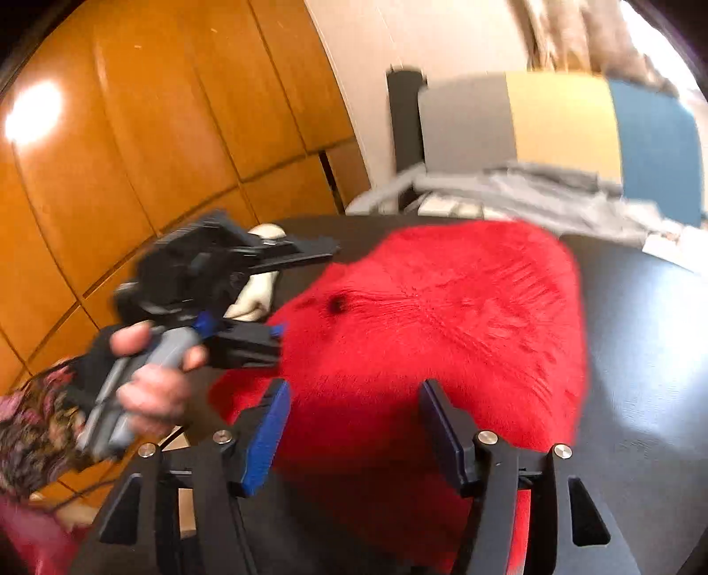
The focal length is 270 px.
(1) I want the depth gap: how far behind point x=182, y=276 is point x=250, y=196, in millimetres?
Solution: 829 millimeters
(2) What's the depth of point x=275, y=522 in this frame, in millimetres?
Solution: 142 millimeters
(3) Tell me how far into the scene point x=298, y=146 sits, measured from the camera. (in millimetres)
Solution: 1069 millimeters
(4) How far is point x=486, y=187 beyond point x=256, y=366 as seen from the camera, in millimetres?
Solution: 485 millimeters
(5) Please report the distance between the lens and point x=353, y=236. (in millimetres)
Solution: 490 millimeters
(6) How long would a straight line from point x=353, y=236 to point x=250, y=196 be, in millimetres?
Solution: 714 millimeters
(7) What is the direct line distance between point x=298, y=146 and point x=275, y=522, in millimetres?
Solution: 1309 millimeters
